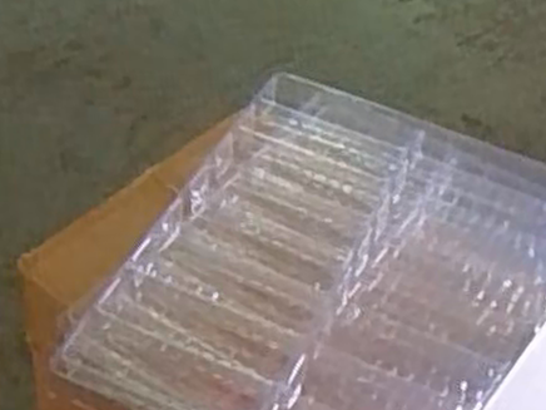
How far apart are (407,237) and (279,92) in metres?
0.213

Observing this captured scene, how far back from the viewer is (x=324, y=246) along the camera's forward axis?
881 mm

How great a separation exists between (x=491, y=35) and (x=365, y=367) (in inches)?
58.69

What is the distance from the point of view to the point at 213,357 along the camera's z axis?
0.780 meters

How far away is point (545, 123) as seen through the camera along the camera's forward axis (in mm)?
2035

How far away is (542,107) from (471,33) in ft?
0.786

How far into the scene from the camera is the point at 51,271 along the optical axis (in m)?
0.923

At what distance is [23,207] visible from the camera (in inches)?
63.87

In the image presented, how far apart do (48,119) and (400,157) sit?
39.24 inches

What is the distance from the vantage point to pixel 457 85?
2.061 meters

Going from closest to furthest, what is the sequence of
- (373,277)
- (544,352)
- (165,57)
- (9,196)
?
(544,352)
(373,277)
(9,196)
(165,57)

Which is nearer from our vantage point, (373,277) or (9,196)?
(373,277)

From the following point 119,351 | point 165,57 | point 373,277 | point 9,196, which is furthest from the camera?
point 165,57

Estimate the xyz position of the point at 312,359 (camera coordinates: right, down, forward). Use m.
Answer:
(0.033, 0.126, 0.775)

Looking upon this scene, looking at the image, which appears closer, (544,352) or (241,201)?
(544,352)

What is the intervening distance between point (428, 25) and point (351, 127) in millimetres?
1212

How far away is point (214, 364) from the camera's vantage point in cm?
77.6

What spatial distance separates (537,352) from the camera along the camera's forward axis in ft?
1.830

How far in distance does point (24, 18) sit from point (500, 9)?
1.057 metres

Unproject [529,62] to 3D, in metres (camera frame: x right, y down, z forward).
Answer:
(0.565, -0.315, 2.058)

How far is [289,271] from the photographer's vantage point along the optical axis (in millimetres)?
856

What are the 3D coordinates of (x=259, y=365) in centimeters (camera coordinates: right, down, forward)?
(-1.0, 13.3, 78.3)

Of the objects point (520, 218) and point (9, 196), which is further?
point (9, 196)
